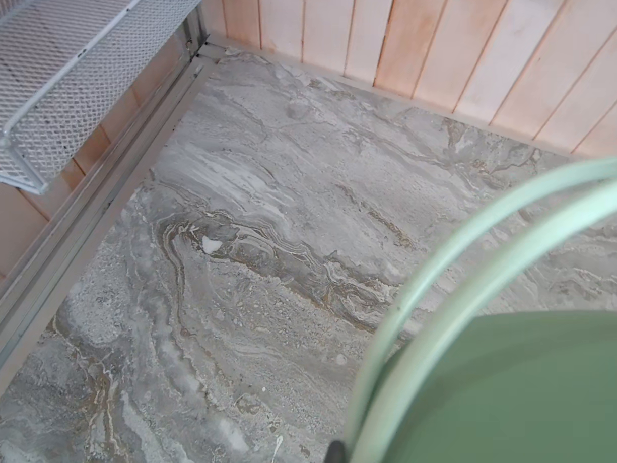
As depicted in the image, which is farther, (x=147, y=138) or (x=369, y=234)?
(x=147, y=138)

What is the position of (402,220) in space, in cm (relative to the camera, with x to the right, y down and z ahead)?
(11.9, -1.1, 41.4)

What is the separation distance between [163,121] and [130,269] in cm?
20.5

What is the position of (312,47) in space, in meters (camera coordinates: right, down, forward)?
(0.011, -0.263, 0.555)

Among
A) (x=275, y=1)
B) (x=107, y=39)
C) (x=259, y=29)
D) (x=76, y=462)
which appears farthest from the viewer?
(x=259, y=29)

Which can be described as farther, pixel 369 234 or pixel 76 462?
pixel 369 234

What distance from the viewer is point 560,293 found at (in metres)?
0.373

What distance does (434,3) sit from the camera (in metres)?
0.456

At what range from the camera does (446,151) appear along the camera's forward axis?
1.566 feet

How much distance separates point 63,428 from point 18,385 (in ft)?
0.177

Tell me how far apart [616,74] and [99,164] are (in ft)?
2.296

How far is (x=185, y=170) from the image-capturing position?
433mm

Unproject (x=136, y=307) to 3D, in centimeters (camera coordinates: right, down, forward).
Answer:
(-16.2, 7.1, 34.7)

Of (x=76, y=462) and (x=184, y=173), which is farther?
(x=184, y=173)

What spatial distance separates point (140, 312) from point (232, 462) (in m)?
0.157

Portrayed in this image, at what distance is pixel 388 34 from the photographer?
1.651 feet

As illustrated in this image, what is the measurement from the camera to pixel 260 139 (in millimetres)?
466

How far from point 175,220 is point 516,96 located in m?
0.508

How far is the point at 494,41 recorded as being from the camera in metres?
0.459

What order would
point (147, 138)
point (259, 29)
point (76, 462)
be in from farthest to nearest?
point (259, 29) → point (147, 138) → point (76, 462)

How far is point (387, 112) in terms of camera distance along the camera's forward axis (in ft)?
1.666

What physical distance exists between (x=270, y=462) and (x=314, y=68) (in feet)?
1.670

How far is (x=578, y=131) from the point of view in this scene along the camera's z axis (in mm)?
502
